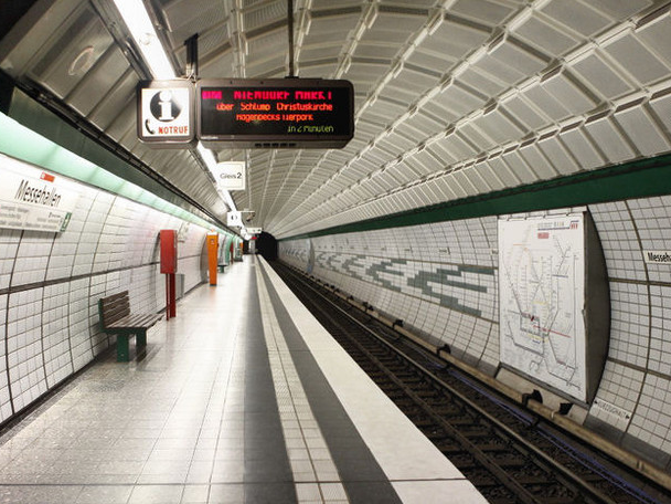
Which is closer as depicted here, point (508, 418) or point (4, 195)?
point (4, 195)

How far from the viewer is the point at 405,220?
12.1 m

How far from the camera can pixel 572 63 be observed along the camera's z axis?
14.8 feet

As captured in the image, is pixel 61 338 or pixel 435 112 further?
pixel 435 112

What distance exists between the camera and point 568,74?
15.3 feet

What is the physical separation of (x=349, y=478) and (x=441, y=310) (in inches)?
306

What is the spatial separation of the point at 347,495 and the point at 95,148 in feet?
15.0

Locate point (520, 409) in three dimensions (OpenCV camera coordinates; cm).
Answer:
(272, 231, 671)

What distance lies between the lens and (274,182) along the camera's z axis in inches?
732

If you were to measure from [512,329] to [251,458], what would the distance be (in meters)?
5.06

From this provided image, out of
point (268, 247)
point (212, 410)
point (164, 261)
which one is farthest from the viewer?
point (268, 247)

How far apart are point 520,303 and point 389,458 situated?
423cm

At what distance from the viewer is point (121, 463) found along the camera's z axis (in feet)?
12.6

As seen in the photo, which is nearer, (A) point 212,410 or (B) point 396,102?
(A) point 212,410

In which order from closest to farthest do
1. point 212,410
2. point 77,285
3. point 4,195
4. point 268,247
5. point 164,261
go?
point 4,195 → point 212,410 → point 77,285 → point 164,261 → point 268,247

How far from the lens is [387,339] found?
12.7m

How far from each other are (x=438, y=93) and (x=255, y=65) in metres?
2.60

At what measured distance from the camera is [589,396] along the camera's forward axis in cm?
571

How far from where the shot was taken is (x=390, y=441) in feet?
14.1

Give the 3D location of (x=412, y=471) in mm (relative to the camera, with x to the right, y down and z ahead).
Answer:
(627, 1792, 3726)

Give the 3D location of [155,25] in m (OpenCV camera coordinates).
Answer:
(-1.42, -1.77, 3.57)

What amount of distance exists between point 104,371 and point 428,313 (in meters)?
7.76

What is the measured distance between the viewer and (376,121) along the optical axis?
850 cm
